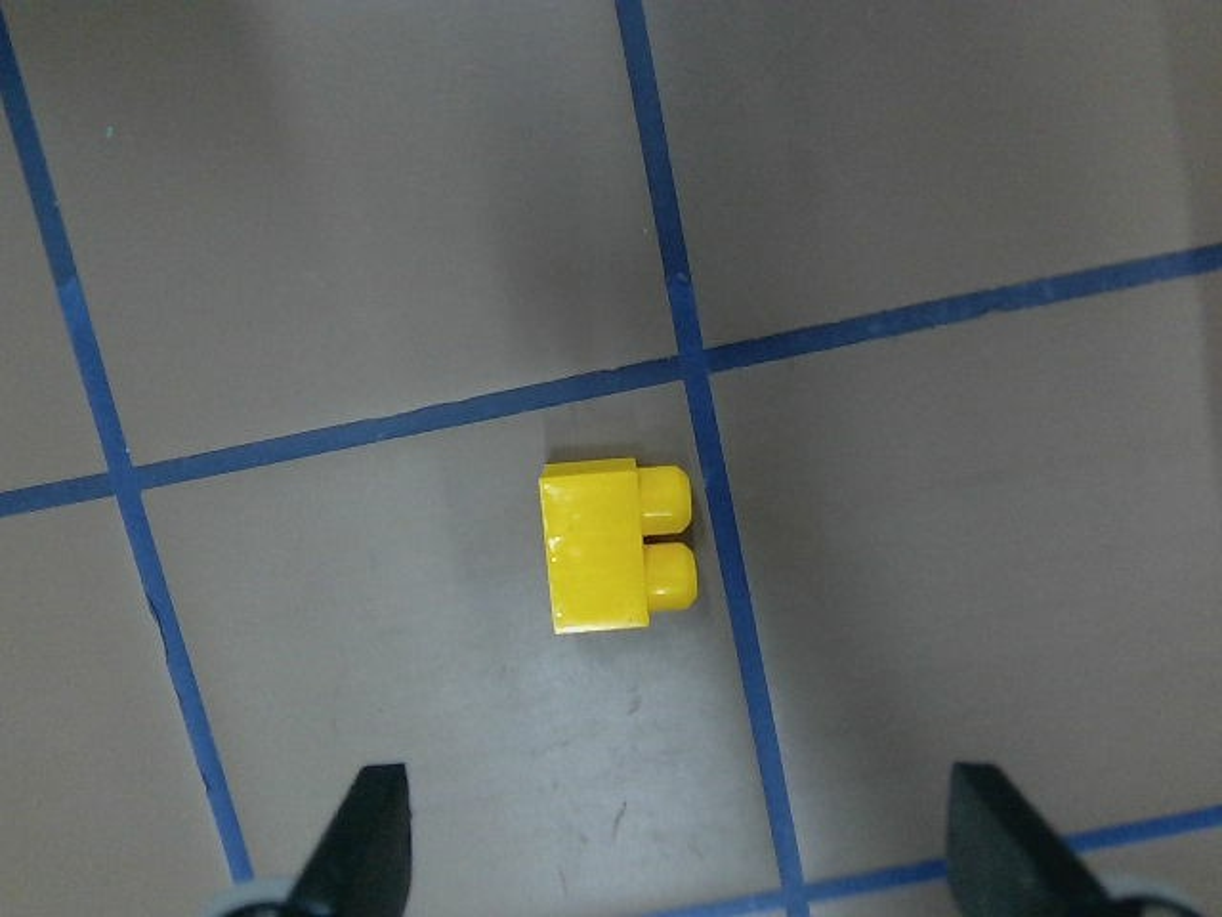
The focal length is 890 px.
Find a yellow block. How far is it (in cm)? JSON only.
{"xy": [608, 577], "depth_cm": 36.1}
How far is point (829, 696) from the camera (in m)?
0.394
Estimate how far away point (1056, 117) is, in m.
0.335
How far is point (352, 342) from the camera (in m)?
0.361
